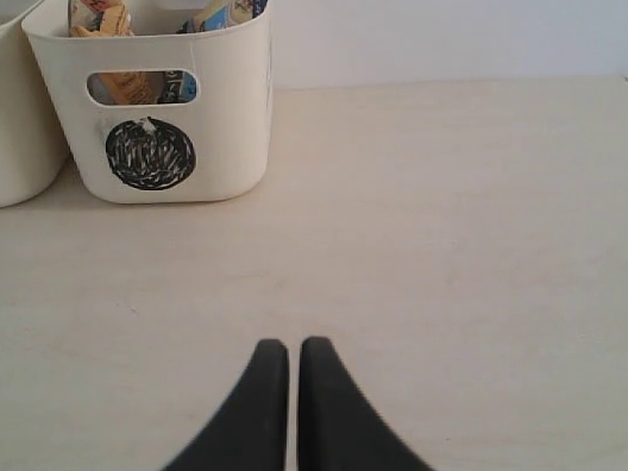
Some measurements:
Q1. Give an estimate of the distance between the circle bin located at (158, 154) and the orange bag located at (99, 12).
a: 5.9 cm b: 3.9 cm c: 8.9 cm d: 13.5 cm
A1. d

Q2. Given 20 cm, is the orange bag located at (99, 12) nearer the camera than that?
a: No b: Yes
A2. a

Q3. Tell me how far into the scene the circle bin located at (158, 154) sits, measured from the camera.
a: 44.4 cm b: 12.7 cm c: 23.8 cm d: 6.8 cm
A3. a

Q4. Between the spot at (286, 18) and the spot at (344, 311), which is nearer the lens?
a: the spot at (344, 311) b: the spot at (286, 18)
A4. a

